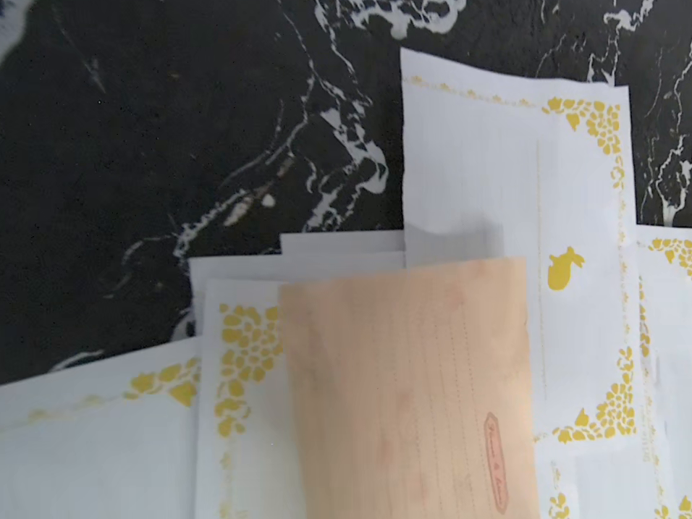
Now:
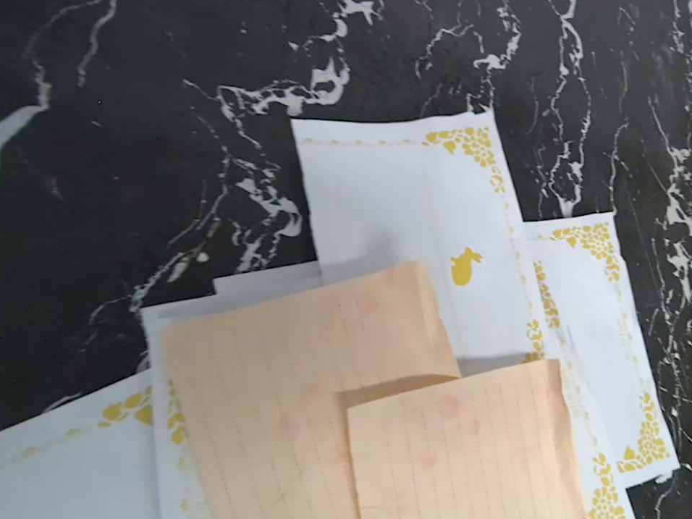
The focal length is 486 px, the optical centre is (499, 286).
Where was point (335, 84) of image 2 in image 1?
[449, 8]
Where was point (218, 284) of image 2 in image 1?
[285, 241]
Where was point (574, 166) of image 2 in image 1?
[684, 166]
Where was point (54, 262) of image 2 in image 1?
[86, 175]
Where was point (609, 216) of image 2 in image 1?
out of view
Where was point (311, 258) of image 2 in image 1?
[395, 225]
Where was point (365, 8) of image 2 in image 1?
out of view
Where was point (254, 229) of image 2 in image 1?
[333, 175]
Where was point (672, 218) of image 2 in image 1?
out of view
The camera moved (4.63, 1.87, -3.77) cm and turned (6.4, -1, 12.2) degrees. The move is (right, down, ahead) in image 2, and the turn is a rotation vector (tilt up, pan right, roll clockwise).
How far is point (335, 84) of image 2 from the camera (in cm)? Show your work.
Match in image 1: (449, 8)
Lens distortion: small, but non-square pixels can throw off triangulation
Depth by eye ~ 24.3 cm
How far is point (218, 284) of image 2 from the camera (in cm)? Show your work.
Match in image 1: (285, 241)
Lens distortion: small
Corrected for the turn = (285, 241) rotated by (-6.4, 1, -12.2) degrees = (296, 340)
Disparity in x = 296 - 218 = 78 px
Pixels from centre = 296 - 499 = -203 px
Depth = (focal length * move right - pixels from centre * move ahead) / disparity = (486 * 4.63 - (-203) * (-3.77)) / 78 = (2250.18 - 765.31) / 78 = 1484.87 / 78 = 19.0 cm
